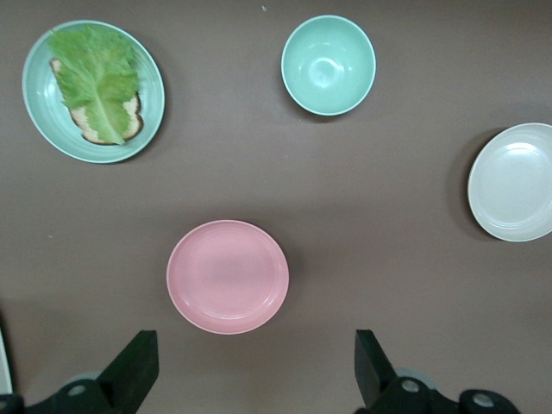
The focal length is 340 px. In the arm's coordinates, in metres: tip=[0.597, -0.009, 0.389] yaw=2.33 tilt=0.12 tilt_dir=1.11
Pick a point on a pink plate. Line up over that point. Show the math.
Pink plate: pixel (227, 276)
Spot straight below the gripper: (262, 200)
Gap right in the picture ≈ -0.063 m
Gap up in the picture ≈ -0.128 m
Picture right, in the arm's axes = (cos(yaw), sin(yaw)) = (cos(2.33), sin(2.33)) = (-0.688, 0.725)
Picture up, in the arm's axes = (-sin(yaw), cos(yaw)) = (-0.725, -0.688)
Move = gap right × picture right + gap up × picture up = -0.063 × (-0.688, 0.725) + (-0.128) × (-0.725, -0.688) = (0.136, 0.042) m
Goal = tip + move = (0.597, -0.009) + (0.136, 0.042) = (0.733, 0.033) m
Length of the move = √(0.136² + 0.042²) = 0.142 m
Lined up to begin with (within 0.02 m)? 0.142 ≥ 0.02, so no
